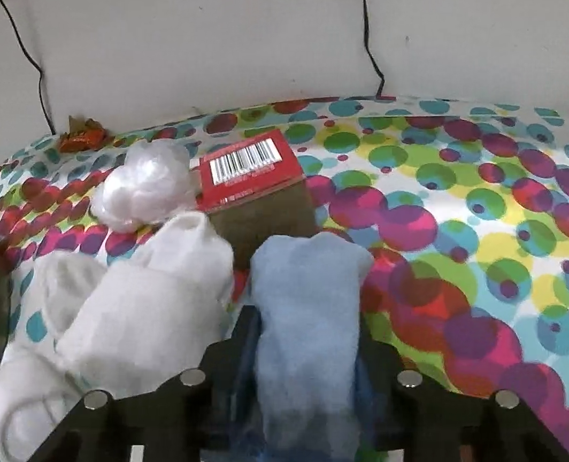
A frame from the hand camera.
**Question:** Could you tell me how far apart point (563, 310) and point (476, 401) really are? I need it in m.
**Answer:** 0.087 metres

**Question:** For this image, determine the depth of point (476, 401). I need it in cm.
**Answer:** 6.5 centimetres

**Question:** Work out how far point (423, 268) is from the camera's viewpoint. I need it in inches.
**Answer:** 5.5 inches

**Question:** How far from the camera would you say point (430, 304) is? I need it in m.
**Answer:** 0.129 metres

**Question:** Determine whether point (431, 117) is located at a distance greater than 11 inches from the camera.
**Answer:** No

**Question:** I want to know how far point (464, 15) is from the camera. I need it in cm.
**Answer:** 17.4 centimetres

